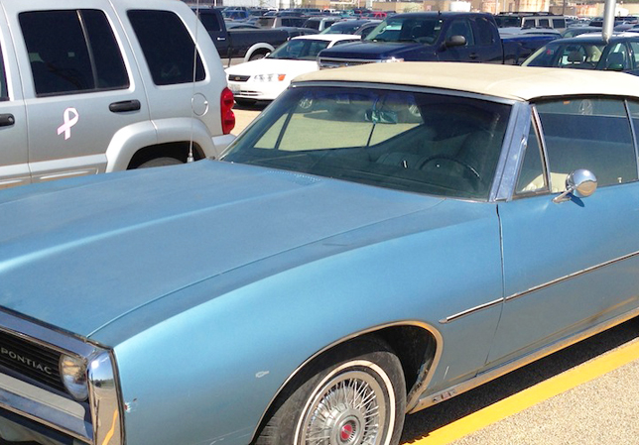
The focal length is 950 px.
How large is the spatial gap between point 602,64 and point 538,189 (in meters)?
11.7

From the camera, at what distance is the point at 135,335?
2.79 meters

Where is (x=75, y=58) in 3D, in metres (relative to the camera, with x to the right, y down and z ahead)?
(-1.66, -1.11, 6.50)

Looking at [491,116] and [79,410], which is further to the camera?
[491,116]

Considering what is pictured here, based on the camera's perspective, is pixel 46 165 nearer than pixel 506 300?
No

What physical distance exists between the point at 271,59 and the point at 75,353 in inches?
626

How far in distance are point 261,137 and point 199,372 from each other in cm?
227

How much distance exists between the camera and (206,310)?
293 cm

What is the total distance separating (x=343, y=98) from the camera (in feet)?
15.7

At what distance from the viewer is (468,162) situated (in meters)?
4.19

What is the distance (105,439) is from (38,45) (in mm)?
4165

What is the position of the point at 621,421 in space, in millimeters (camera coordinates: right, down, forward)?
(1419, 937, 4438)

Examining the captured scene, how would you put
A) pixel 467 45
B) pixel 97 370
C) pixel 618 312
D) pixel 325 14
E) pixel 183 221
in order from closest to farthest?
1. pixel 97 370
2. pixel 183 221
3. pixel 618 312
4. pixel 467 45
5. pixel 325 14

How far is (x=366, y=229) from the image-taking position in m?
3.65

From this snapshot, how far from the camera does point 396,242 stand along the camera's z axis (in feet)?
11.6

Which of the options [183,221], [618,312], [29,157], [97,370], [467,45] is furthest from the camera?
[467,45]

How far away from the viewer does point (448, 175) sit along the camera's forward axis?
418cm

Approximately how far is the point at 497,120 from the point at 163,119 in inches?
127

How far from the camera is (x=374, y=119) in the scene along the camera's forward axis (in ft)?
15.1

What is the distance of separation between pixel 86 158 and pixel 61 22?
36.4 inches

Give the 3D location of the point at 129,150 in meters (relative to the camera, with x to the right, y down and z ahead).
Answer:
(-1.31, -0.50, 6.59)

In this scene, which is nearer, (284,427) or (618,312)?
(284,427)

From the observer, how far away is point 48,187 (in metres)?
4.48
